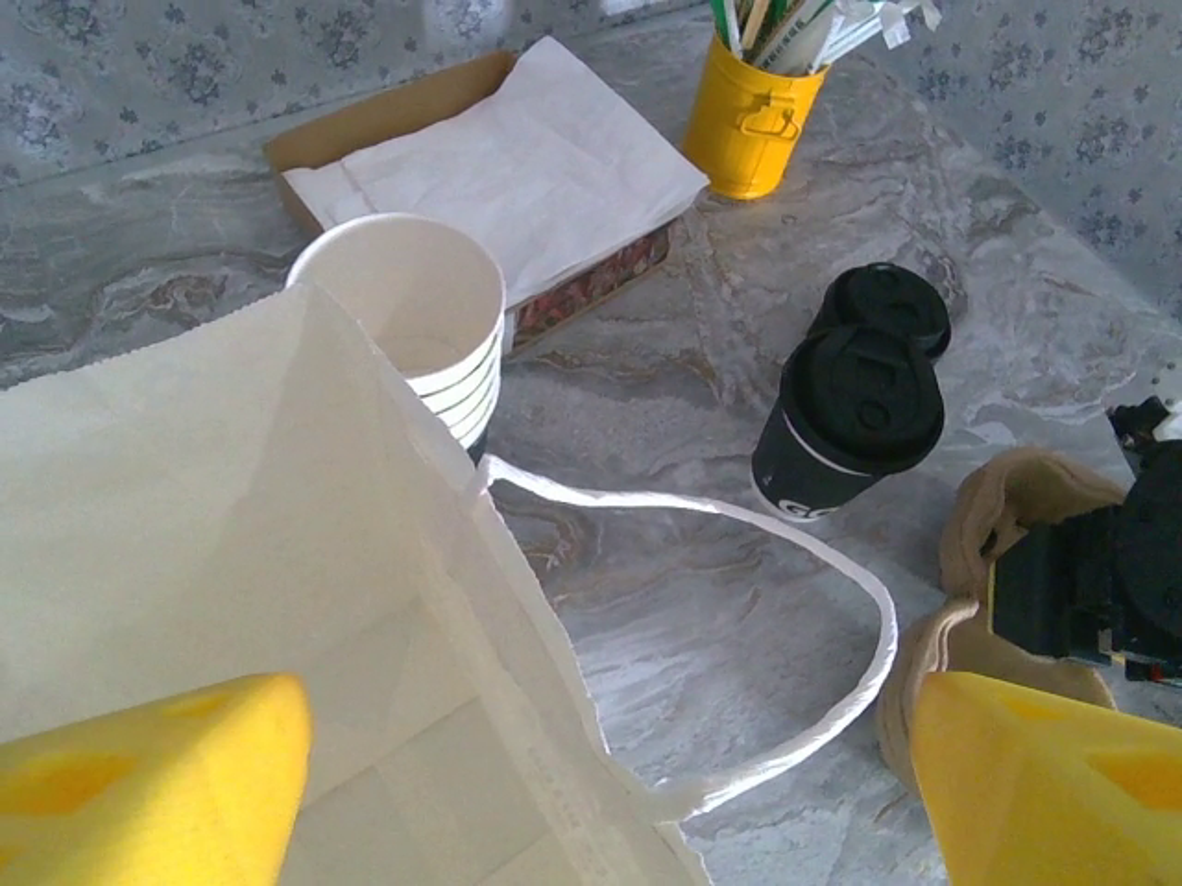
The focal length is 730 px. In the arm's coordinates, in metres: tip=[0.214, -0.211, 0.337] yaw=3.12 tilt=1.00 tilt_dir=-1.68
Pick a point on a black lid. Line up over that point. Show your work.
Black lid: pixel (859, 392)
Where the gripper would land: (524, 840)
Gap right in the picture: about 0.157 m
Gap up in the picture: about 0.199 m
Picture right, in the arm's axes = (cos(yaw), sin(yaw)) = (cos(3.12), sin(3.12)) = (-1.000, 0.022)
Picture up, in the arm's axes = (-sin(yaw), cos(yaw)) = (-0.022, -1.000)
Move = gap right * picture right + gap up * picture up = 0.157 * (-1.000, 0.022) + 0.199 * (-0.022, -1.000) = (-0.161, -0.196) m
Target = tip + move = (0.214, -0.211) + (-0.161, -0.196) = (0.053, -0.407) m
Distance to move = sqrt((-0.161)^2 + (-0.196)^2) = 0.254 m
Lined up before the move (within 0.02 m)? 0.254 >= 0.02, so no
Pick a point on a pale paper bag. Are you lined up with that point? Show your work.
Pale paper bag: pixel (235, 499)
Where the gripper would land: (524, 840)
Gap right in the picture: about -0.103 m
Gap up in the picture: about 0.085 m
Picture right, in the arm's axes = (cos(yaw), sin(yaw)) = (cos(3.12), sin(3.12)) = (-1.000, 0.022)
Picture up, in the arm's axes = (-sin(yaw), cos(yaw)) = (-0.022, -1.000)
Move = gap right * picture right + gap up * picture up = -0.103 * (-1.000, 0.022) + 0.085 * (-0.022, -1.000) = (0.101, -0.087) m
Target = tip + move = (0.214, -0.211) + (0.101, -0.087) = (0.315, -0.298) m
Distance to move = sqrt(0.101^2 + (-0.087)^2) = 0.133 m
Lined up (within 0.02 m)? 0.133 >= 0.02, so no
